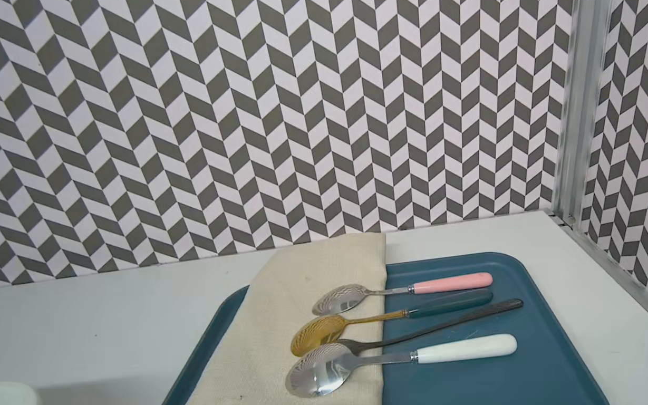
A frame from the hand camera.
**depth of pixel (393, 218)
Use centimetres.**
Around 52.4 centimeters.

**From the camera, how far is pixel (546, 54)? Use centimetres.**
I'd say 42.7 centimeters.

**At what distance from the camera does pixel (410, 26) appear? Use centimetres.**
Close to 43.6 centimeters.

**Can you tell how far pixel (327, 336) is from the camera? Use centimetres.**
Depth: 31.7 centimeters.

